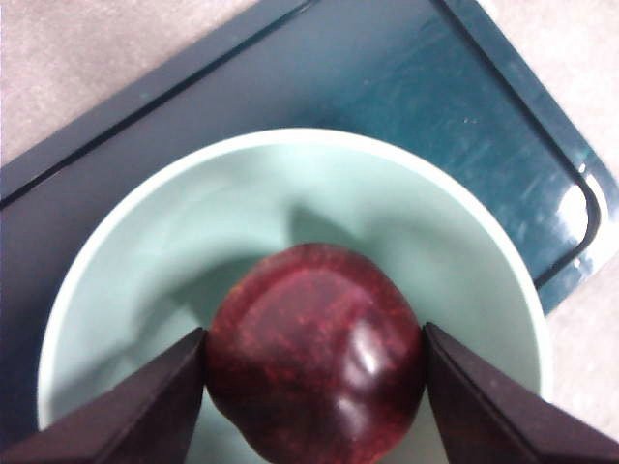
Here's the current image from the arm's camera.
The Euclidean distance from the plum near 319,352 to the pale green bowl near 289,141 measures 5.4 centimeters.
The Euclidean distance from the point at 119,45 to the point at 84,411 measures 13.9 centimeters.
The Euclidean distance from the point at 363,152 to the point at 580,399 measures 13.8 centimeters.
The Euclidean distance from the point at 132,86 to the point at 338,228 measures 9.3 centimeters.
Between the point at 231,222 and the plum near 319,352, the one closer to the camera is the plum near 319,352.
